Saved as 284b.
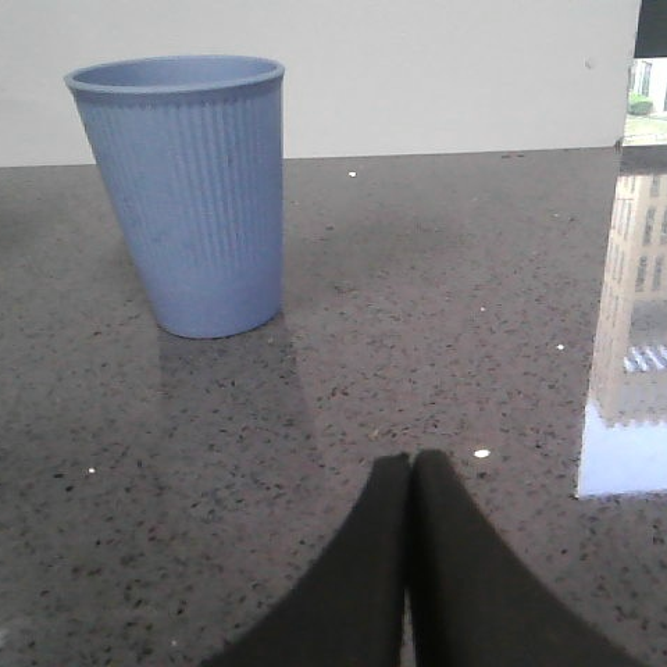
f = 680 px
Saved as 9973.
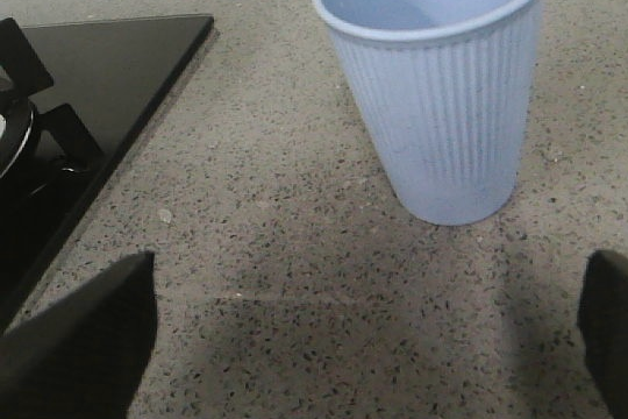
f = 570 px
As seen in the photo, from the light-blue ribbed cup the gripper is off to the left.
